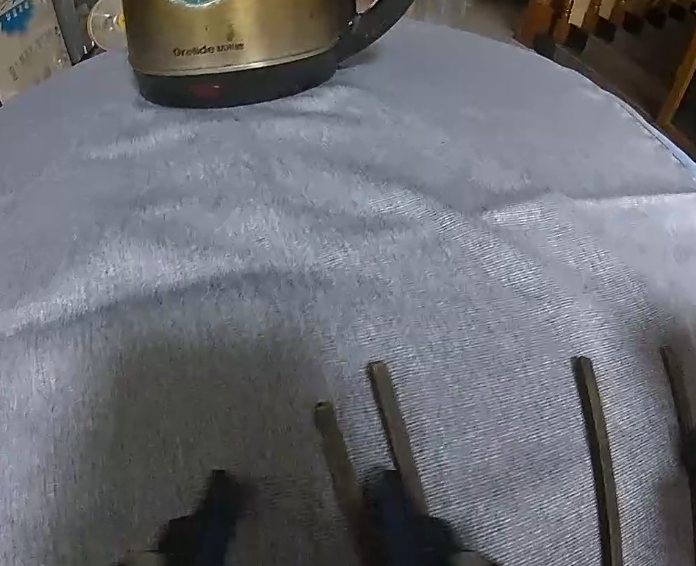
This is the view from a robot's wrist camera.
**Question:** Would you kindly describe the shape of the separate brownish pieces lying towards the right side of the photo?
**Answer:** Long, thin and straight

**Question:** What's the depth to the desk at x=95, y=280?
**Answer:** 15.8 cm

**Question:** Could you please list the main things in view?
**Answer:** A kettle, a cloth-covered table, thin sticks and dark gripper fingers

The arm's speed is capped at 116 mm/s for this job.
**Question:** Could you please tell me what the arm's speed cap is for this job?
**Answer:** The arm's speed is capped at 116 mm/s.

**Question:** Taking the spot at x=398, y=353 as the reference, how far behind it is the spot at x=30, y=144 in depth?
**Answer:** 8.9 cm

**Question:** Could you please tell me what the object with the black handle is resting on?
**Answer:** A greyish-blue cloth

